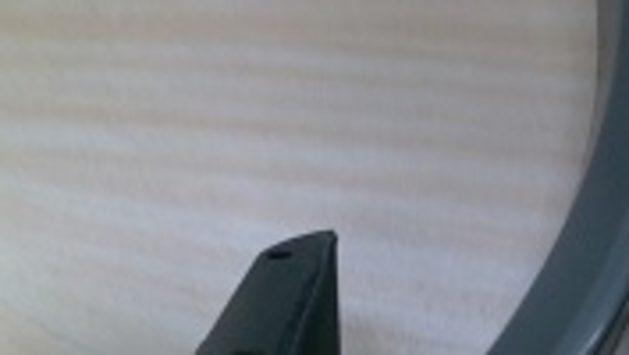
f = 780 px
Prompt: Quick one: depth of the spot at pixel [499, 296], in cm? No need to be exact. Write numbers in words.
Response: Twelve centimetres.

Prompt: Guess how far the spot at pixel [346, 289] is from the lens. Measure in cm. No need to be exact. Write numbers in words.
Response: Twelve centimetres.

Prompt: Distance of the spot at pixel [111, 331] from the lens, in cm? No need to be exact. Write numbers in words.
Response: Twelve centimetres.

